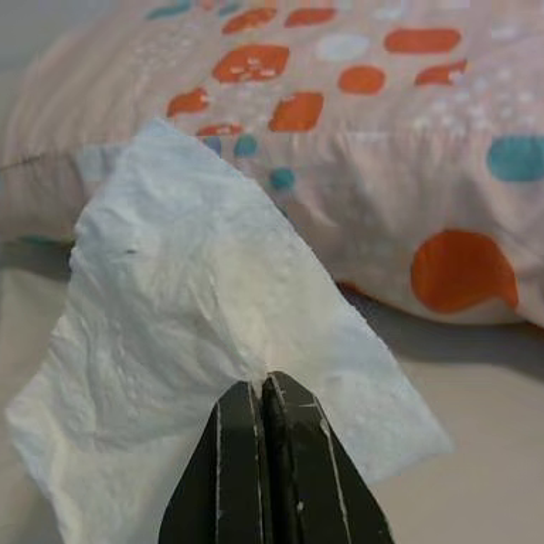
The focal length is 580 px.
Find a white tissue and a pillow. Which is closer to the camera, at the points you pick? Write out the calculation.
White tissue: at (199, 296), depth ≈ 13.1 cm
Pillow: at (469, 159), depth ≈ 27.2 cm
Compare the depths: 13.1 < 27.2
Closer to the camera: white tissue
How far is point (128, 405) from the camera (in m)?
0.144
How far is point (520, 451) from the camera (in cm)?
30.3
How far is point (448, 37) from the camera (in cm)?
30.5
